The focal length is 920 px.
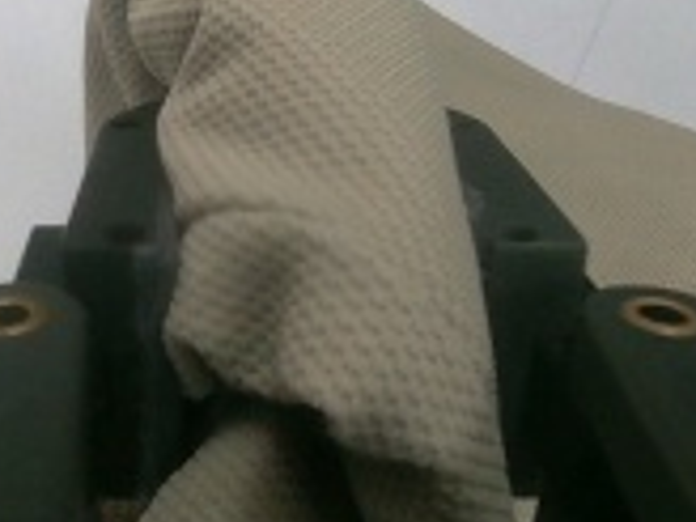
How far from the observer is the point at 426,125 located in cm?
9.1

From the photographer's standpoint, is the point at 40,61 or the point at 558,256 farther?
the point at 40,61

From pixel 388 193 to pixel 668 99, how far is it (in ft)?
0.91

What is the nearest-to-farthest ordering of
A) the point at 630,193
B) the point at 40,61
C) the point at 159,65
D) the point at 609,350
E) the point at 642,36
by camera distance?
the point at 609,350
the point at 159,65
the point at 630,193
the point at 40,61
the point at 642,36

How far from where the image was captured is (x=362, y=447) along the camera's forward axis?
0.08 metres

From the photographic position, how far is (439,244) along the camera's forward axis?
0.08 m

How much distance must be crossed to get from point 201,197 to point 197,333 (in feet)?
0.04

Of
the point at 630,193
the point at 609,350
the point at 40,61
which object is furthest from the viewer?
the point at 40,61

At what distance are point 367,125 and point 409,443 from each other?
0.03m

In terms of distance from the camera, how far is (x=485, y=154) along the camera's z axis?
10.9 cm

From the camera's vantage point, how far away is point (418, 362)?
76 mm

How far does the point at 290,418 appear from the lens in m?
0.09

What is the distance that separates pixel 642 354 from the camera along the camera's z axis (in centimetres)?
7.7

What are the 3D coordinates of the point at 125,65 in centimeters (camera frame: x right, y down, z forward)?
(-2.9, -2.5, 11.7)

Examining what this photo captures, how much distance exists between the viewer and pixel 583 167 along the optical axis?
6.83 inches

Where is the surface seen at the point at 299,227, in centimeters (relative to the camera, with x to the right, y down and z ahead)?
(-0.4, -0.3, 8.1)

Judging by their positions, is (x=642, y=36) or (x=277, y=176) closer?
(x=277, y=176)

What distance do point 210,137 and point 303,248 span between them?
0.02m

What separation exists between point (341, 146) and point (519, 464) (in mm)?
35

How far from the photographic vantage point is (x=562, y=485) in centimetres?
8.6

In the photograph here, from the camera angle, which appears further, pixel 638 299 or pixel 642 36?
pixel 642 36

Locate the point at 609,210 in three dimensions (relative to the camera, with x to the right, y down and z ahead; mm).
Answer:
(45, -9, 168)

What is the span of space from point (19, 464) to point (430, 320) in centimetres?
3.5
